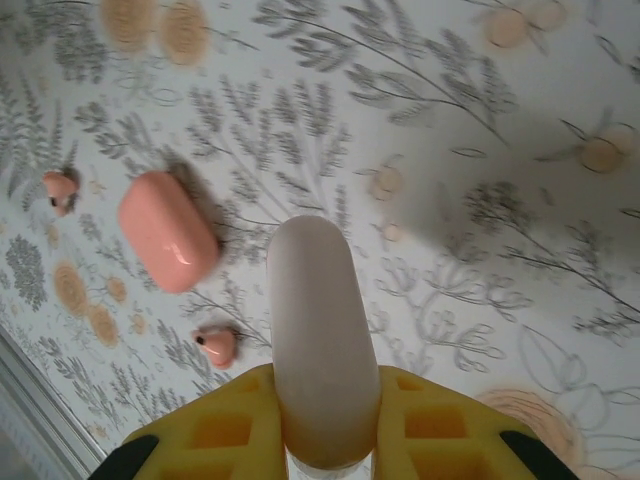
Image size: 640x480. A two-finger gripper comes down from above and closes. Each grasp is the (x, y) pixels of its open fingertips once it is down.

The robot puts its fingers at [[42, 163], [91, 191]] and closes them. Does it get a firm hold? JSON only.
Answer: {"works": true}

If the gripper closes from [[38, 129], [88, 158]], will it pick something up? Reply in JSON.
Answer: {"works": false, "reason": "misses"}

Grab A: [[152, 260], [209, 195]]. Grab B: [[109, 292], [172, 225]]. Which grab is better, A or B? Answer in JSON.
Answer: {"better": "A", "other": "finger_hits_object"}

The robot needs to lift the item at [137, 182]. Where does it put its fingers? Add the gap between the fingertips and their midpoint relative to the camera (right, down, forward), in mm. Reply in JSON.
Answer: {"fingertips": [[135, 168], [225, 296]], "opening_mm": 85, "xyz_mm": [-75, -5, 203]}

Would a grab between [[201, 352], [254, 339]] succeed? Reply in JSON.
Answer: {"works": true}

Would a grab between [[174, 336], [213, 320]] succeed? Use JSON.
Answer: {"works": false, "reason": "finger_hits_object"}

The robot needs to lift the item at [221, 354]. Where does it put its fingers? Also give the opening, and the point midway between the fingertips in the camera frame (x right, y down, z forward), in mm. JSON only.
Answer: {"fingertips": [[203, 366], [245, 317]], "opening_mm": 50, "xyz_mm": [-53, 55, 207]}

